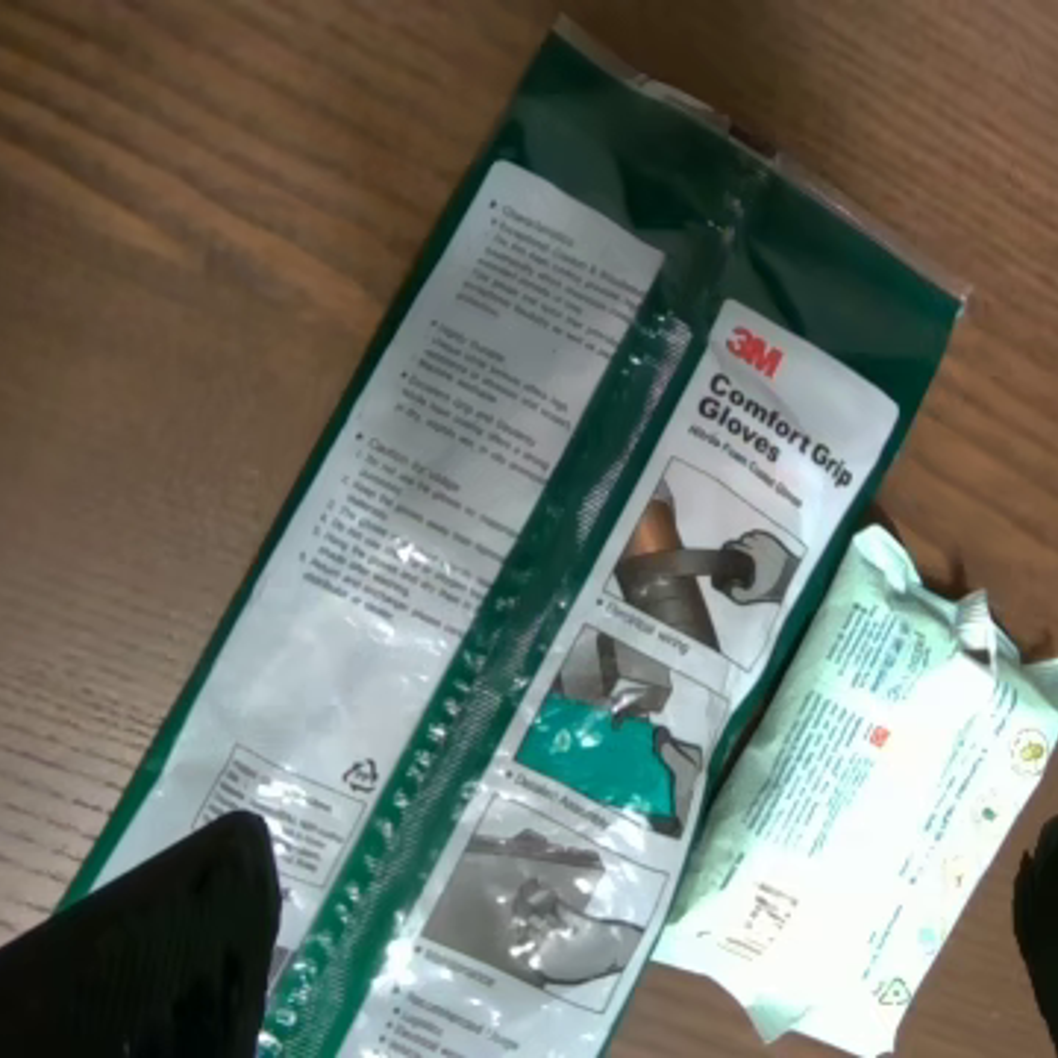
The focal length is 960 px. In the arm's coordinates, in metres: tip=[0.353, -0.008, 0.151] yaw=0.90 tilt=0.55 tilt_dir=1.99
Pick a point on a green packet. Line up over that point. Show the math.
Green packet: pixel (474, 692)
Going straight down, the gripper lands at: (475, 678)
Gap right in the picture ≈ 0.000 m
Gap up in the picture ≈ -0.004 m
Picture right, in the arm's axes = (cos(yaw), sin(yaw)) = (cos(0.90), sin(0.90)) = (0.622, 0.783)
Picture up, in the arm's axes = (-sin(yaw), cos(yaw)) = (-0.783, 0.622)
Move = gap right × picture right + gap up × picture up = 0.000 × (0.622, 0.783) + (-0.004) × (-0.783, 0.622) = (0.003, -0.002) m
Target = tip + move = (0.353, -0.008) + (0.003, -0.002) = (0.356, -0.010) m
Distance to move = √(0.003² + (-0.002)²) = 0.004 m
Lined up already (within 0.02 m)? 0.004 < 0.02, so yes
